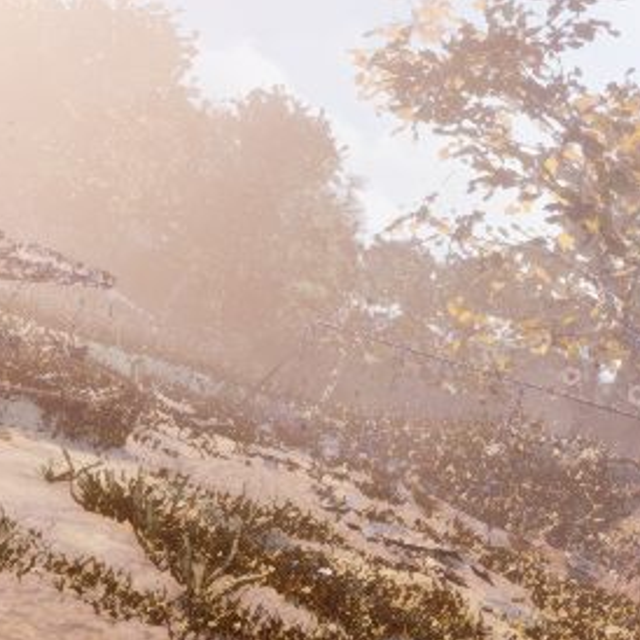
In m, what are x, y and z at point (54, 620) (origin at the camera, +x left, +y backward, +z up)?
(2.97, -8.02, -3.34)

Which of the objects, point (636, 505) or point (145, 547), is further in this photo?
point (636, 505)

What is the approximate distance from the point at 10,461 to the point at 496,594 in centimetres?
1272

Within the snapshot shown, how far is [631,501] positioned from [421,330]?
4278cm

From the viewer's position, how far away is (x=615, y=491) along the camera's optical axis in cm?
3566

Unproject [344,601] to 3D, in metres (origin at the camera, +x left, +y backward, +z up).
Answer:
(-0.31, -11.99, -4.44)

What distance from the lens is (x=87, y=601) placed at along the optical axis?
342 inches

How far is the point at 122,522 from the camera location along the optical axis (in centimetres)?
1237

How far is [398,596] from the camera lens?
14.6 meters

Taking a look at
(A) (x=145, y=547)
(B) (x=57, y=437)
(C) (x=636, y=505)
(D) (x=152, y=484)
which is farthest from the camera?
(C) (x=636, y=505)

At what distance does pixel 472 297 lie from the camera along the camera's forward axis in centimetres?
7019

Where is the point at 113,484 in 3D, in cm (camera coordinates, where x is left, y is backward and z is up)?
(360, -1251, -284)

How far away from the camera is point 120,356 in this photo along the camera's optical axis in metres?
38.1

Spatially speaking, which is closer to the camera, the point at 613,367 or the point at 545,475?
the point at 613,367

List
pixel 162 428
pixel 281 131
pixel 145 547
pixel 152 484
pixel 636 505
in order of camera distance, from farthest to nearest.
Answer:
pixel 281 131
pixel 636 505
pixel 162 428
pixel 152 484
pixel 145 547

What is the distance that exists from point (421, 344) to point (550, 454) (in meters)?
35.2

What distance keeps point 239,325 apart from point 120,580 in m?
55.4

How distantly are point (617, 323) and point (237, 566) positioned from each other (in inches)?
1314

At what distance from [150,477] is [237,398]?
95.9ft

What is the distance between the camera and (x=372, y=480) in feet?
109

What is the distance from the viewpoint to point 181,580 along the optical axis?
1088 cm

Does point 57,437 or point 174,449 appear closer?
point 57,437

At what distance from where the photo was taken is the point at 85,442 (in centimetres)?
1773
